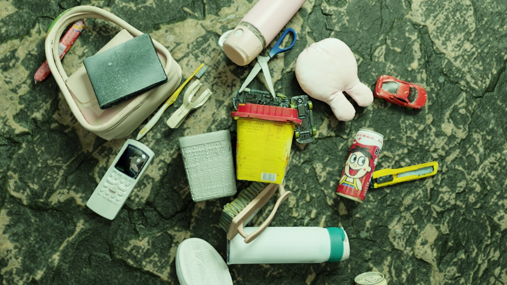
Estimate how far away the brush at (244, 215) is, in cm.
64.6
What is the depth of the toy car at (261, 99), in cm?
68.9
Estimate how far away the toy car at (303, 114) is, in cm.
69.2
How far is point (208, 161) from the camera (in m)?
0.61
